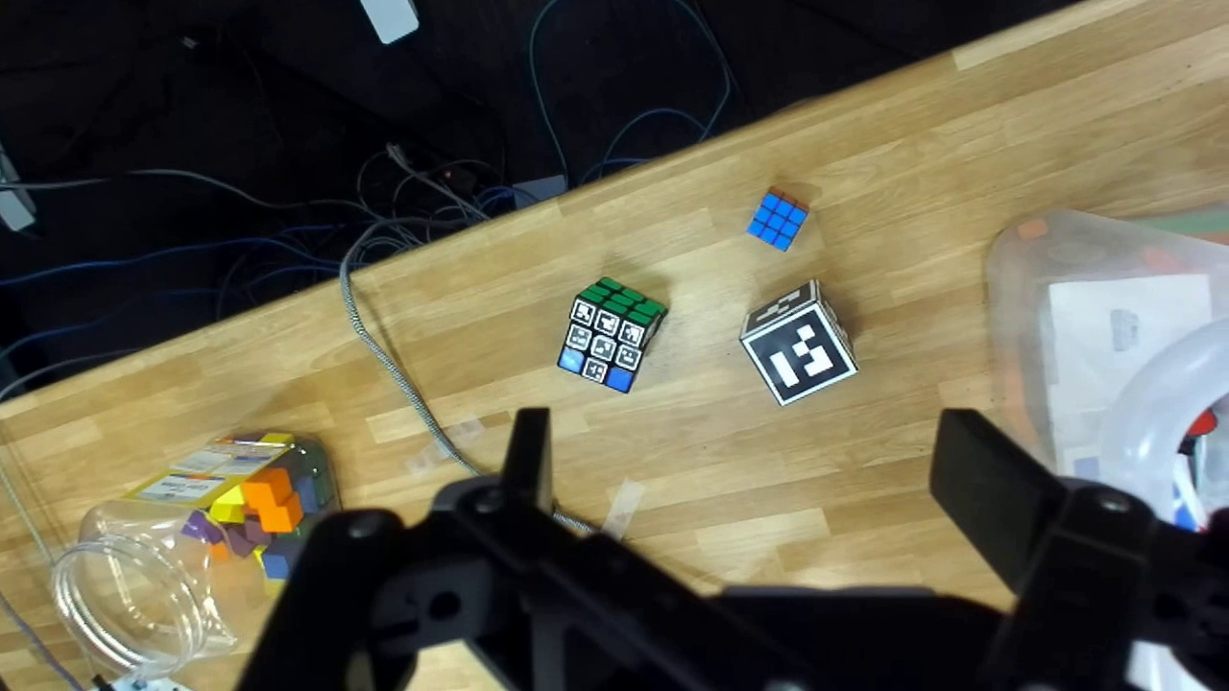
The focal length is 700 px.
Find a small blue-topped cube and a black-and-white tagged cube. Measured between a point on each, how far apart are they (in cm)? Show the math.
Small blue-topped cube: at (779, 219), depth ≈ 46.4 cm
Black-and-white tagged cube: at (800, 350), depth ≈ 46.3 cm
Offset across the image ≈ 8.8 cm
Depth offset = 46.4 − 46.3 = 0.1 cm
Distance = √(offset across the image² + depth offset²) = √(8.8² + 0.1²) = 8.8 cm
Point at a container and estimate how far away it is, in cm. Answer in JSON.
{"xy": [1139, 412], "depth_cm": 20.5}
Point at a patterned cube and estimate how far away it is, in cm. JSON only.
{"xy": [605, 340], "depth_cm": 48.9}
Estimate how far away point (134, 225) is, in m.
1.56
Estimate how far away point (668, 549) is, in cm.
60.4
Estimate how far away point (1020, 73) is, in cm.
43.0
